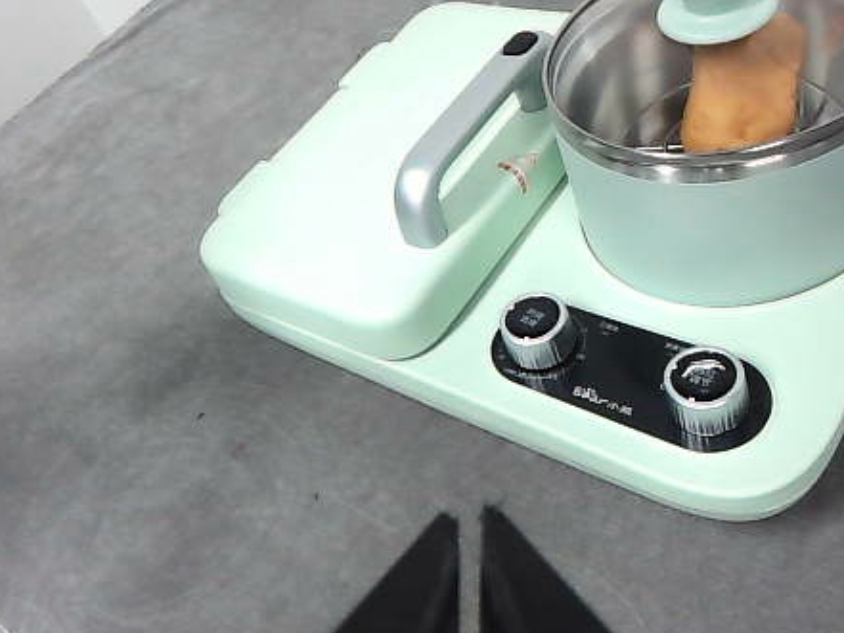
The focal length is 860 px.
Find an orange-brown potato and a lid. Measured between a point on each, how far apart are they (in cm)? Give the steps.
Orange-brown potato: pixel (745, 79), depth: about 37.0 cm
Lid: pixel (617, 73), depth: about 41.4 cm
Difference across the image: about 5.0 cm
Depth difference = 41.4 - 37.0 = 4.4 cm
Total distance = sqrt(difference across the image^2 + depth difference^2) = sqrt(5.0^2 + 4.4^2) = 6.7 cm
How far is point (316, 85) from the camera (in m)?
0.730
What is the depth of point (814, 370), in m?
0.366
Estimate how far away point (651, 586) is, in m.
0.383
